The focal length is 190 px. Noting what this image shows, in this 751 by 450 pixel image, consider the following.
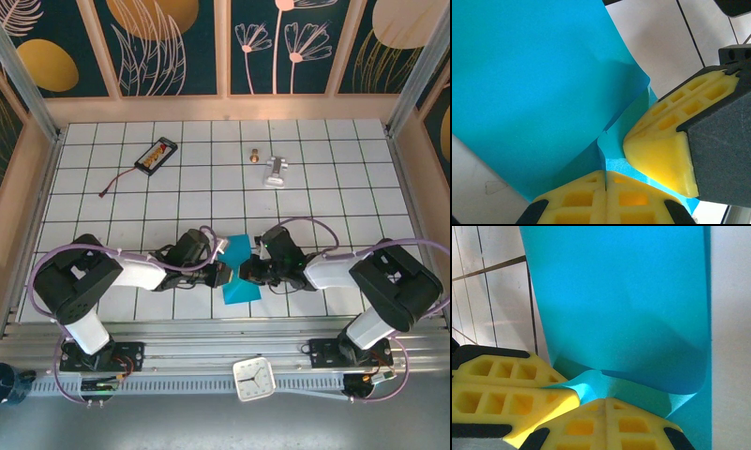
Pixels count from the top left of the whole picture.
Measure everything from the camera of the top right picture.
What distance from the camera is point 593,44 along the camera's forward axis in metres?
0.103

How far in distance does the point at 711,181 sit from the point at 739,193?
0.041 feet

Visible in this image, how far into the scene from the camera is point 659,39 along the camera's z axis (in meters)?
0.139

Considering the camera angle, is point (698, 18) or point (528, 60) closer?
point (528, 60)

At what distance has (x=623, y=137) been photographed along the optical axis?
0.356ft

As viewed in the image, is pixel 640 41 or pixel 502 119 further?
pixel 640 41

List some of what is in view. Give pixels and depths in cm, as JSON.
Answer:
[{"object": "paper", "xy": [536, 88], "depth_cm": 8.3}]

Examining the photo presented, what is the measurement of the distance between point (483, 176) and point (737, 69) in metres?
0.117

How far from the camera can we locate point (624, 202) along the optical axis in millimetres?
73

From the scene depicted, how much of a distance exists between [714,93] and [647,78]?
0.048 m

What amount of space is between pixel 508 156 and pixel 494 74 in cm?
3.4

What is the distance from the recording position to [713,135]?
71mm

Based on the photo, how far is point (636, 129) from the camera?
104 millimetres

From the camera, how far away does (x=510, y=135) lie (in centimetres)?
7.5

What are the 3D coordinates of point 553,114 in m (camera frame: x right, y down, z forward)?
(-0.022, 0.001, 0.087)

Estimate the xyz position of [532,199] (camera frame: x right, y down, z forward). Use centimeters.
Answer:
(-2.9, 3.6, 7.8)

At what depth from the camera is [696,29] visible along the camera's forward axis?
17.3 centimetres

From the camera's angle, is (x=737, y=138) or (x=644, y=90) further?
(x=644, y=90)
